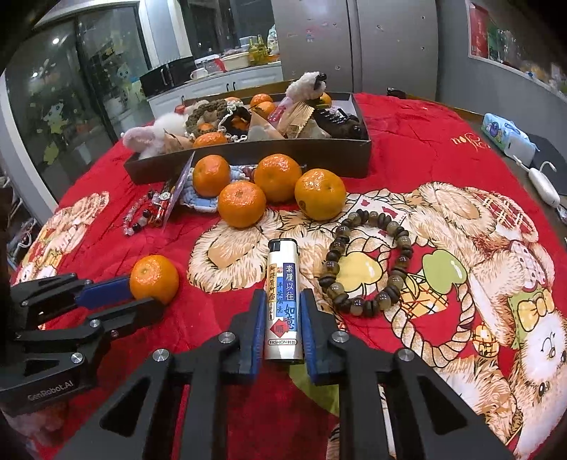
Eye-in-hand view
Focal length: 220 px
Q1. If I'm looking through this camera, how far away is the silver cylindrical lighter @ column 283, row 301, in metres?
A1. 0.114 metres

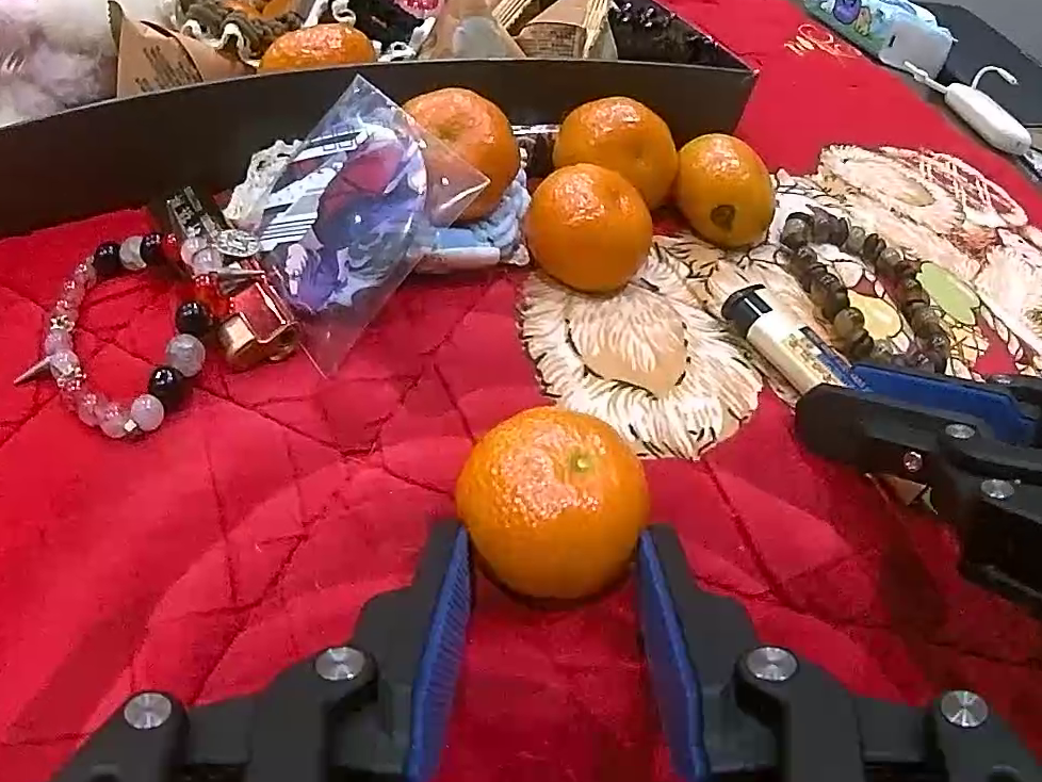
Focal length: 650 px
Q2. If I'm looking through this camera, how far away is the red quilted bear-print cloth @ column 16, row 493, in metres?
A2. 0.109 metres

